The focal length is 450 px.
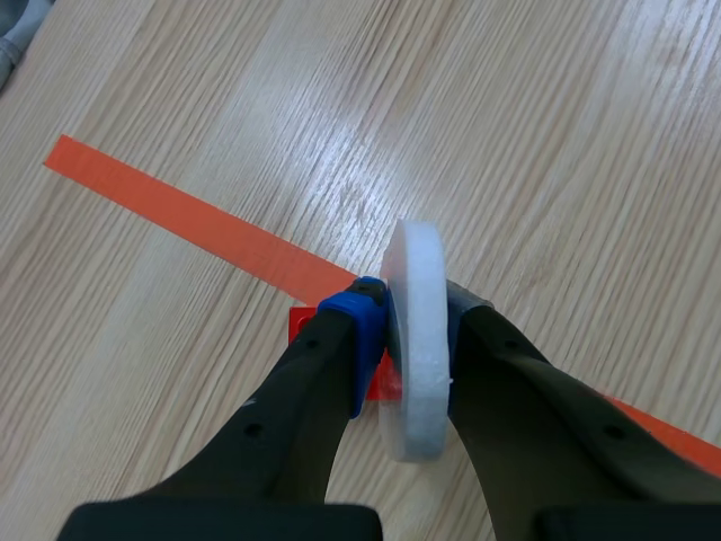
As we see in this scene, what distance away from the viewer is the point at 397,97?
0.200m

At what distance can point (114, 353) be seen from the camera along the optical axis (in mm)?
211

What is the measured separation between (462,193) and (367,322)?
0.320 feet

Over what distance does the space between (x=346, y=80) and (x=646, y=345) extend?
168mm

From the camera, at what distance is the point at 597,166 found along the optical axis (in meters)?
0.172

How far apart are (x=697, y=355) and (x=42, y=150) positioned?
1.091 ft

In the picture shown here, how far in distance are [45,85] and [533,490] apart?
0.327 meters

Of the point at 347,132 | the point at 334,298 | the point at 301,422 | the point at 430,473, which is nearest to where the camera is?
the point at 301,422

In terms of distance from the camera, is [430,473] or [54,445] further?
[54,445]

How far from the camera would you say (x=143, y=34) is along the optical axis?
251 mm

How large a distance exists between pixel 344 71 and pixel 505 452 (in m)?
0.186

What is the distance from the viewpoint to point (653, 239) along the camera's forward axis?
0.161 meters

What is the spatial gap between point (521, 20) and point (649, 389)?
0.524ft

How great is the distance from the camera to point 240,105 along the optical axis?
222 mm

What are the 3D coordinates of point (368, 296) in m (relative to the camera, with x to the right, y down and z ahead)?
(0.001, 0.005, 0.114)

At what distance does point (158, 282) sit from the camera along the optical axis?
0.213m

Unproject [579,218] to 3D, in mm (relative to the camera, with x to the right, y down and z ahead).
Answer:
(83, -24, 169)

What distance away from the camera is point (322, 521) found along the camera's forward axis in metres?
0.044

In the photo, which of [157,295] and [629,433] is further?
[157,295]

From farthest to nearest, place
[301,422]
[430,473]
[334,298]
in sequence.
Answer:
[430,473] > [334,298] > [301,422]

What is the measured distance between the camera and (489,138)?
0.185 metres

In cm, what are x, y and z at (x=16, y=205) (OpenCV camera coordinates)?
(-19.8, -4.2, 24.9)

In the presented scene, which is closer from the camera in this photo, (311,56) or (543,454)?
(543,454)
